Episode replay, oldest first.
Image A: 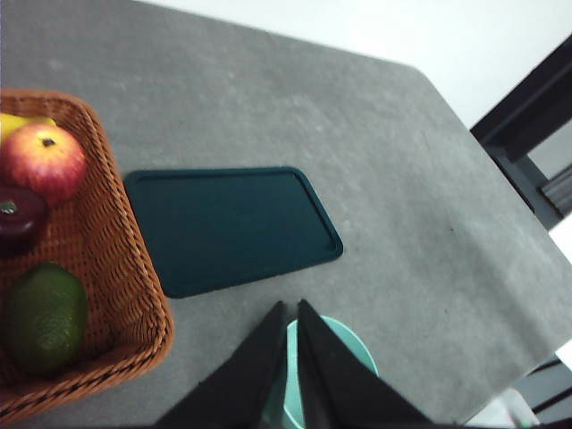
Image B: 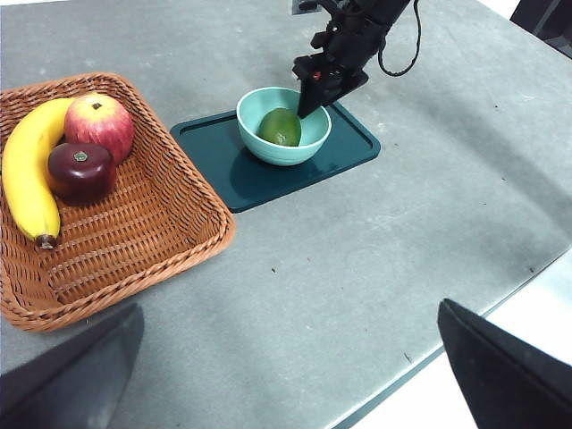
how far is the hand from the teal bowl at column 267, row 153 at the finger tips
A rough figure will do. 15 in in a straight line.
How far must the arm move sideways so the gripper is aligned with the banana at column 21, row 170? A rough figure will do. 10 in to the left, more or less.
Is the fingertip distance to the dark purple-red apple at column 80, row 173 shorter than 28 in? Yes.
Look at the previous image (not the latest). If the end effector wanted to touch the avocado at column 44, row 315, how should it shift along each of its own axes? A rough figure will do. The avocado at column 44, row 315 is 7 in to the left, 4 in down and 6 in forward.
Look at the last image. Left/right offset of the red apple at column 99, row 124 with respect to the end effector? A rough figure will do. That's 8 in to the left.
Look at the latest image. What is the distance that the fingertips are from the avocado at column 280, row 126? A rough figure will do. Around 16 in, I'd say.
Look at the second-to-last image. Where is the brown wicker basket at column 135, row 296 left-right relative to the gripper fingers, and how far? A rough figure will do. Approximately 5 in to the left.
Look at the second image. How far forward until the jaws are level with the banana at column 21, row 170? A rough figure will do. The banana at column 21, row 170 is 11 in ahead.
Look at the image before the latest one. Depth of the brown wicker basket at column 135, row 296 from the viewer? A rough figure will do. It's about 14 in away.
